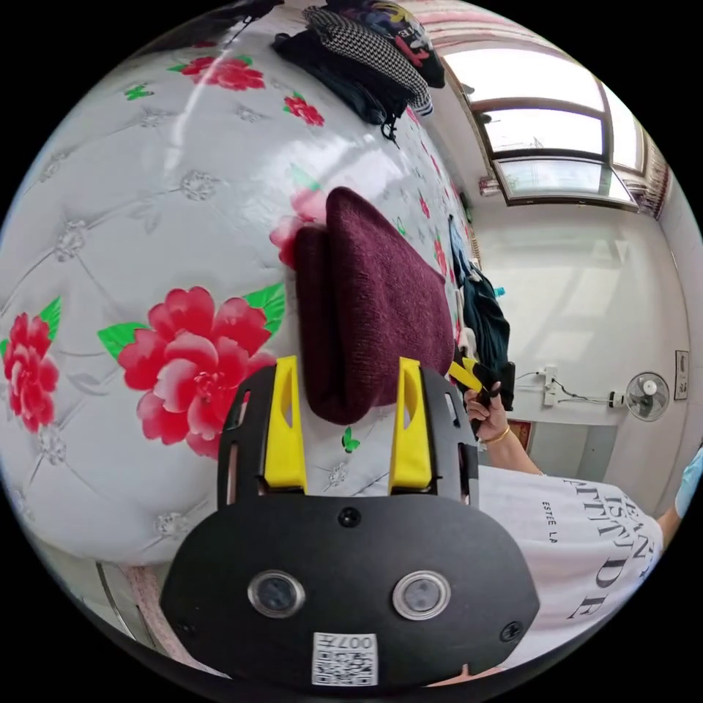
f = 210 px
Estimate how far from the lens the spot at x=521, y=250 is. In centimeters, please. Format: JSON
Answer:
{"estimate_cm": 168.2}
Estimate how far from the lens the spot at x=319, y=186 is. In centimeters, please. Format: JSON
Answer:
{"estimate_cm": 25.8}
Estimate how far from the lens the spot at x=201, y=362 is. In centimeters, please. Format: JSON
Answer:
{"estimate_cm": 16.1}
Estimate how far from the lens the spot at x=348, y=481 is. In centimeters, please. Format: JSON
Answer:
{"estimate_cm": 30.4}
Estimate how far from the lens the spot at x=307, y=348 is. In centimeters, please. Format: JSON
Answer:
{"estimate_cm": 23.9}
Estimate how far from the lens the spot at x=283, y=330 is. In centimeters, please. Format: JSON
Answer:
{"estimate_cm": 23.1}
